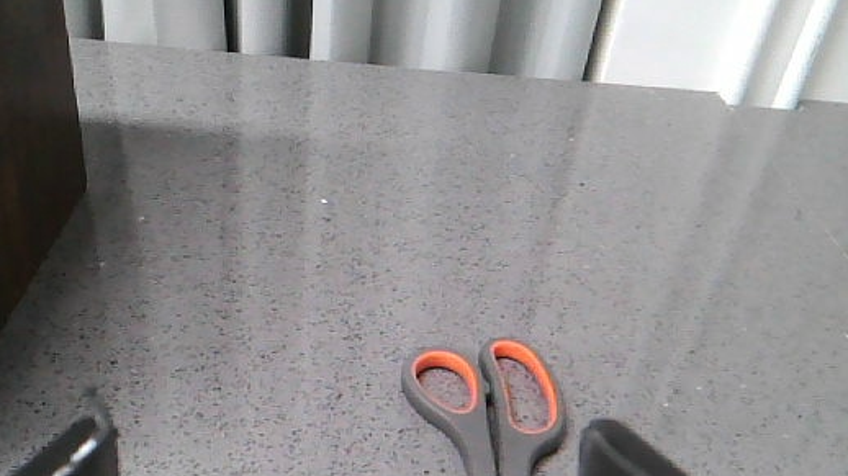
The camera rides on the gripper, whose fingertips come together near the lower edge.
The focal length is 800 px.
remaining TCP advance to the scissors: 21 centimeters
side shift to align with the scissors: Right by 7 centimeters
